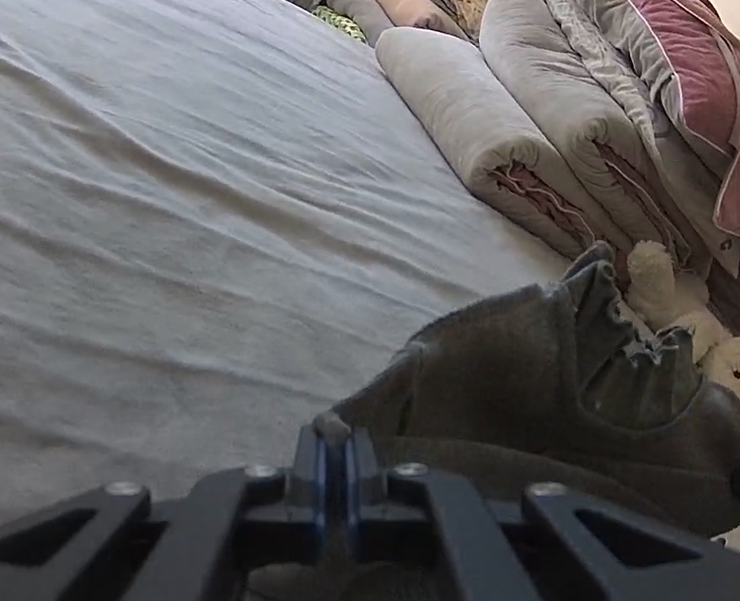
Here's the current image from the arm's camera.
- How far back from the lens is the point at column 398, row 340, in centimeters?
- The depth is 42.3 centimeters.
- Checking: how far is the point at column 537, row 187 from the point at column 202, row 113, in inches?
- I get 22.4 inches.
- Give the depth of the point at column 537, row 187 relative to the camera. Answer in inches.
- It's 36.4 inches away.
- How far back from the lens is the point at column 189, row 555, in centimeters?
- I'd say 7.3 centimeters.
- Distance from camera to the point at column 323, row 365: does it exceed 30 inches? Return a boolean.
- False
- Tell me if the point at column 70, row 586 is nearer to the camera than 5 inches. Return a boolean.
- True
